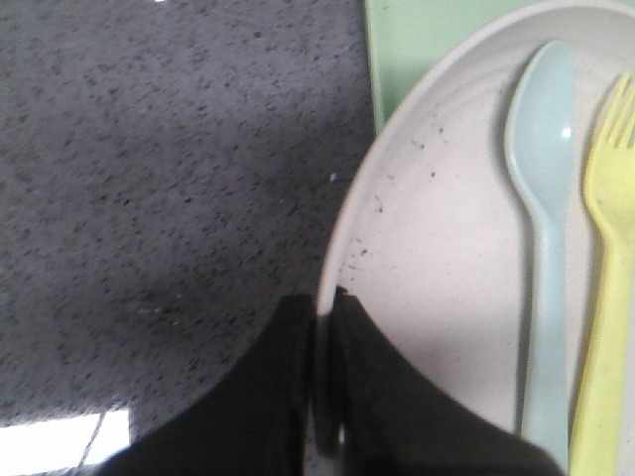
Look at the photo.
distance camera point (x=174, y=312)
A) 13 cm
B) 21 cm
B
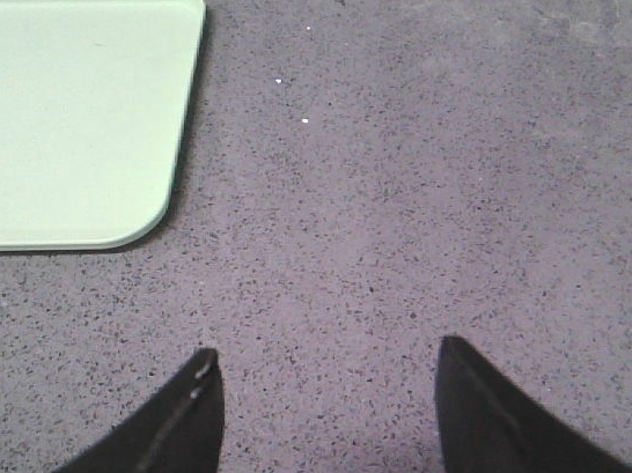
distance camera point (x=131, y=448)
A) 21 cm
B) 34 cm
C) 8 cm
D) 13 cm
C
